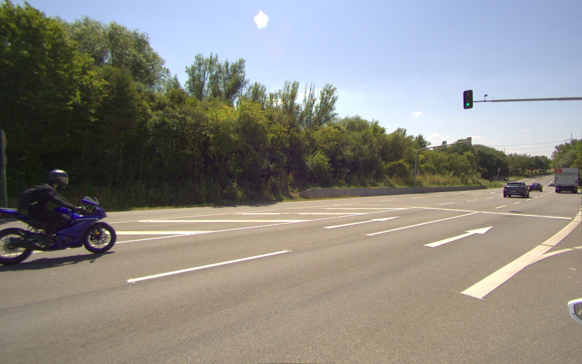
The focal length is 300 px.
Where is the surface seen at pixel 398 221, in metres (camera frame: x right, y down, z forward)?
(3.72, 1.28, 10.55)

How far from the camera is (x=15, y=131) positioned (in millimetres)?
13982

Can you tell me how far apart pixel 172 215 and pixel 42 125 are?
881cm

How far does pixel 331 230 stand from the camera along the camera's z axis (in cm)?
866

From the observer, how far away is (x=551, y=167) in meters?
44.0

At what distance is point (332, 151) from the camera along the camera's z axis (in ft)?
106

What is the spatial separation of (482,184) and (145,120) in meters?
75.9

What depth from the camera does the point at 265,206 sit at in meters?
16.5

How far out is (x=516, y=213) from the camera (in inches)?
535

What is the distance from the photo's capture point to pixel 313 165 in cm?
2900

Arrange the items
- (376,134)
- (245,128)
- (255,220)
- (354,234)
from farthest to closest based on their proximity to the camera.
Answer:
(376,134)
(245,128)
(255,220)
(354,234)

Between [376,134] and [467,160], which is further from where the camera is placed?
[467,160]

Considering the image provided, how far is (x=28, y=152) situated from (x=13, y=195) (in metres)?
2.40

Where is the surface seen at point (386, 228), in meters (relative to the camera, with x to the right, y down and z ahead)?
(2.86, 1.30, 9.18)

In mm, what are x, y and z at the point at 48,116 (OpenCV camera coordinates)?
(-12188, -3251, 14890)

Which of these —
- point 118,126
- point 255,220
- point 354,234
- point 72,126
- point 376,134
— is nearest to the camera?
point 354,234

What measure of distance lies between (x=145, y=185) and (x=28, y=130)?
596 cm

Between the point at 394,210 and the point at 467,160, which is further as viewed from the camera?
the point at 467,160

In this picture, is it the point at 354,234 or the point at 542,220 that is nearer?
the point at 354,234

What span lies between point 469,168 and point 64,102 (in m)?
82.3

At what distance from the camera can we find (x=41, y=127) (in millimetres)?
14605

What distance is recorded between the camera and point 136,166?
60.6 ft

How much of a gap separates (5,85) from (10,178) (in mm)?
4093
